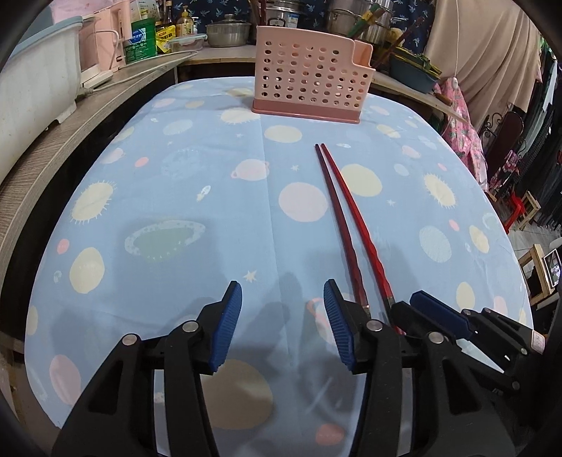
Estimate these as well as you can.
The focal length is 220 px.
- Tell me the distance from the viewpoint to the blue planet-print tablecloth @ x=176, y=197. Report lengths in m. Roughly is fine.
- 0.19 m
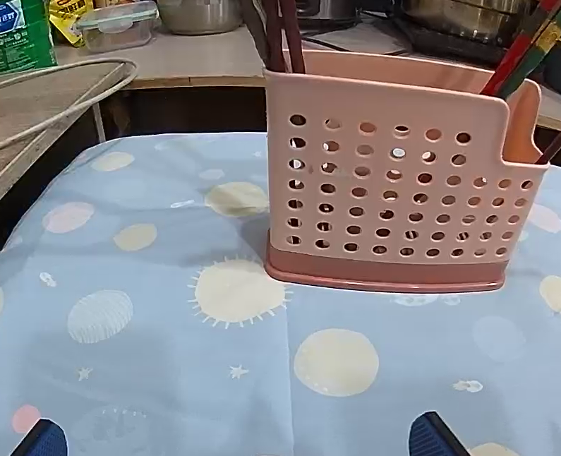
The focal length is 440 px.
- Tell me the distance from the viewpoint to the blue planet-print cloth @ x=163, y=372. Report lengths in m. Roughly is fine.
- 0.24 m
